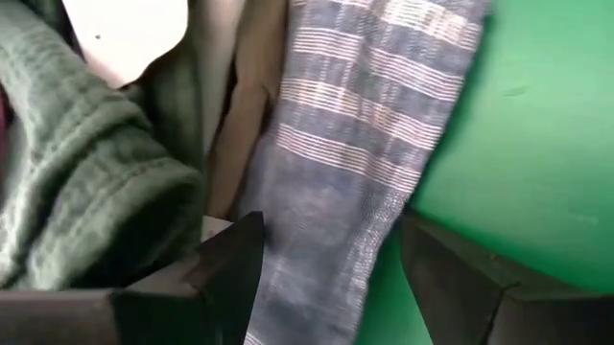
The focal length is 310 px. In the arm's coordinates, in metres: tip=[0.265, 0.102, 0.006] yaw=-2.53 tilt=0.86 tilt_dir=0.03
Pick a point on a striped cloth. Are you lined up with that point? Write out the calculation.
Striped cloth: pixel (330, 239)
Spot straight below the gripper: (335, 225)
Error right in the image: about 0.002 m
Error up in the image: about -0.005 m
Image right, in the arm's axes = (cos(yaw), sin(yaw)) = (cos(-2.53), sin(-2.53)) = (-0.819, -0.574)
Image up, in the arm's axes = (-sin(yaw), cos(yaw)) = (0.574, -0.819)
Move = error right * image right + error up * image up = 0.002 * (-0.819, -0.574) + (-0.005) * (0.574, -0.819) = (-0.005, 0.003) m
Goal = tip + move = (0.265, 0.102) + (-0.005, 0.003) = (0.260, 0.105) m
Length of the move = sqrt((-0.005)^2 + 0.003^2) = 0.006 m
Lined up (within 0.02 m)? 0.006 < 0.02, so yes
